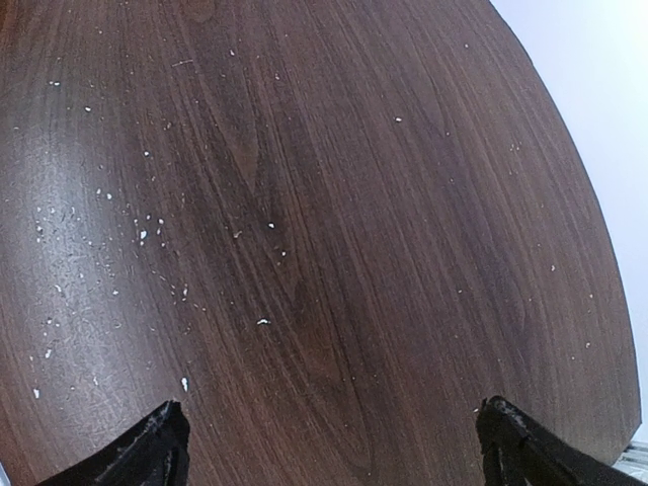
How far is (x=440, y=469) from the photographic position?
0.233m

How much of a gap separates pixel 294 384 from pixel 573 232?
35.2cm

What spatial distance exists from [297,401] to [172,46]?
0.305 metres

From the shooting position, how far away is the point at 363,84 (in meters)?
0.290

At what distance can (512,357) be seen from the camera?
0.274 meters

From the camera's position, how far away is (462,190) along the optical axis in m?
0.295

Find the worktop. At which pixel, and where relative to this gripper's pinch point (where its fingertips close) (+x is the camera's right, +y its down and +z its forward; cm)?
(324, 203), offset (-0.5, -8.3, 16.2)

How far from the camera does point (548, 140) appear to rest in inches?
14.10

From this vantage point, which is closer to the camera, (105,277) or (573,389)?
(105,277)

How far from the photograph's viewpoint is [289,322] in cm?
22.8

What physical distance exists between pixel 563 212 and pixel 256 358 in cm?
36.2

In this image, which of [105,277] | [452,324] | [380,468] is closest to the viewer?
[105,277]

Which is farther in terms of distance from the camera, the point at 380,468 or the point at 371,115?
the point at 371,115

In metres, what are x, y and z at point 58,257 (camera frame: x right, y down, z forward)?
(-0.191, 0.012, 0.190)

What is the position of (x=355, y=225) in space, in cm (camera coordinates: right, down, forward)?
(2.0, -1.2, 25.7)

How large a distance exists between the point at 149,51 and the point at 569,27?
50.1cm

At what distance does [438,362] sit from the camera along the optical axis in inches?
9.94

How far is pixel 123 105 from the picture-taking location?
0.737 ft
